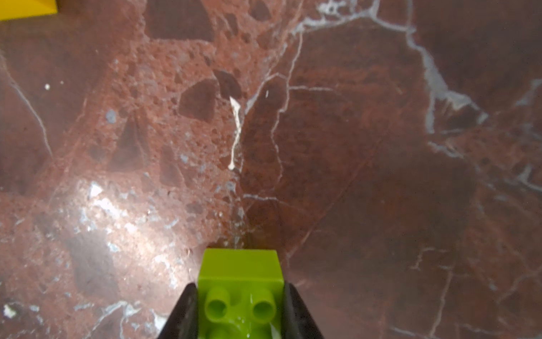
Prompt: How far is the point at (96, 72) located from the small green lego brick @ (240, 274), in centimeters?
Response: 9.1 centimeters.

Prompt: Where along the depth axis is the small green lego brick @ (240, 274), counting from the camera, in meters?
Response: 0.089 meters.

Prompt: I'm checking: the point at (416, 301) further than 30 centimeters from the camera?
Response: Nope.

